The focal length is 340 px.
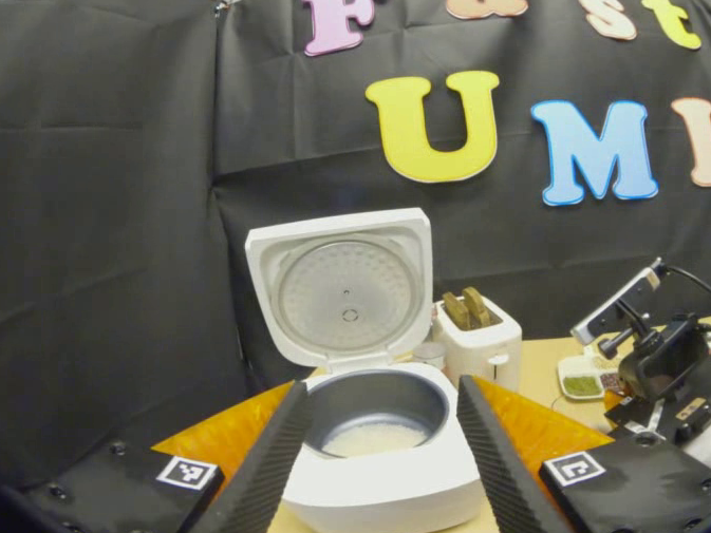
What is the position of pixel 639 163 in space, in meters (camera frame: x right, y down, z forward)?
(0.788, -0.309, 0.645)

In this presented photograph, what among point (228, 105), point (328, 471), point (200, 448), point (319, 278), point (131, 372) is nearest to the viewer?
point (200, 448)

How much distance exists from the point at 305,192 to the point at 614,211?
2.976 feet

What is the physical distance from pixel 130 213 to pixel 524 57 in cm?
118.0

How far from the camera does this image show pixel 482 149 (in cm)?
79.7

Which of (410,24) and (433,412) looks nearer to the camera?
(433,412)

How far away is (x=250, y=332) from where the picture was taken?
1142 mm

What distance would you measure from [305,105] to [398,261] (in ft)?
2.403

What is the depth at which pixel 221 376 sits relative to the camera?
98.3 cm

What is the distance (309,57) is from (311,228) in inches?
32.42

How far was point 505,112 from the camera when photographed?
748mm

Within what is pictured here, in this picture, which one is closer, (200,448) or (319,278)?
(200,448)

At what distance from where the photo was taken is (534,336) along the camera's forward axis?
0.892m

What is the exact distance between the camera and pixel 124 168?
2.310ft

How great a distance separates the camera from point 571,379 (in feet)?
1.896

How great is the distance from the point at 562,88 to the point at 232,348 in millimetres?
1363

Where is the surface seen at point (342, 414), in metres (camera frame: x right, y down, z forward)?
(-0.027, 0.298, 0.544)

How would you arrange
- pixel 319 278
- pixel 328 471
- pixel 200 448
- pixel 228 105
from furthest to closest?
pixel 228 105 → pixel 319 278 → pixel 328 471 → pixel 200 448

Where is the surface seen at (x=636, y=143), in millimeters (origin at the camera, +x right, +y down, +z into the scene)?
(780, -374, 632)

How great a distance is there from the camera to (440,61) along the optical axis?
77.4cm

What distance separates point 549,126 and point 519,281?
49.8cm

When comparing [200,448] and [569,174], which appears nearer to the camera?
[200,448]

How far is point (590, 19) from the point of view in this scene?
54.5 centimetres
